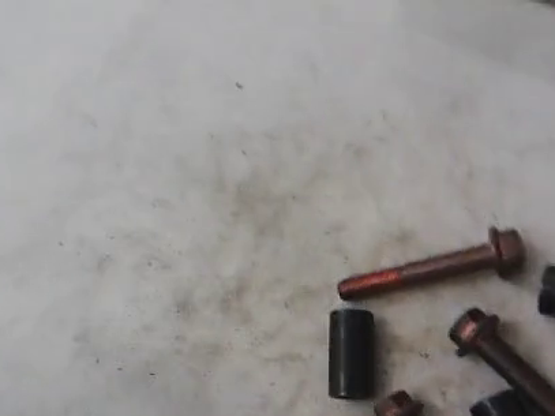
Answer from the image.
> Distance from the short cylindrical sleeves seen at (351, 352) to the loose metal bolts seen at (434, 268), in centimeters? Leave out the unit.
4.5
> Compare the depth of the white cloth bench cover and the short cylindrical sleeves. Which is farther?
white cloth bench cover
> Can you estimate how wide the short cylindrical sleeves actually is, in centimeters? Leave out the unit.
1.8
> Okay, and how long is the short cylindrical sleeves, in centimeters? Leave out the unit.
3.5
> Quick one: depth of the loose metal bolts, in centimeters? Leave out the unit.
25.5
